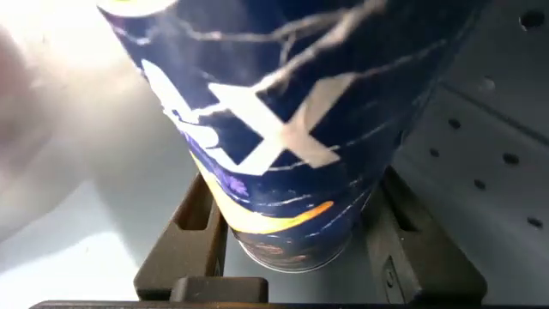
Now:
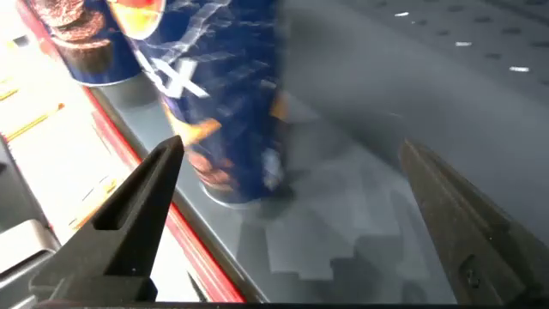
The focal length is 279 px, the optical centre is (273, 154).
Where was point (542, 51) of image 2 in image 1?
out of view
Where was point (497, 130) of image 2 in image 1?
out of view
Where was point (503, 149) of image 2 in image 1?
out of view
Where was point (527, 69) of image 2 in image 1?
out of view
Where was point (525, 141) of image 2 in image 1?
out of view
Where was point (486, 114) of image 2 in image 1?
out of view
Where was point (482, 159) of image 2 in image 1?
out of view
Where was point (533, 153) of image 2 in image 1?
out of view
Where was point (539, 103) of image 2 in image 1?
out of view
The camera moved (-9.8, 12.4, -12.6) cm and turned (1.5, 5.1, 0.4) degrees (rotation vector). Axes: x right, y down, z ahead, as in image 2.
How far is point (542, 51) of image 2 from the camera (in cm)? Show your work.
Same point in image 1: out of view, so can't triangulate
Depth by eye ≈ 22.5 cm
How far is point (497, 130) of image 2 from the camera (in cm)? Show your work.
Same point in image 1: out of view, so can't triangulate
Depth by eye ≈ 23.9 cm
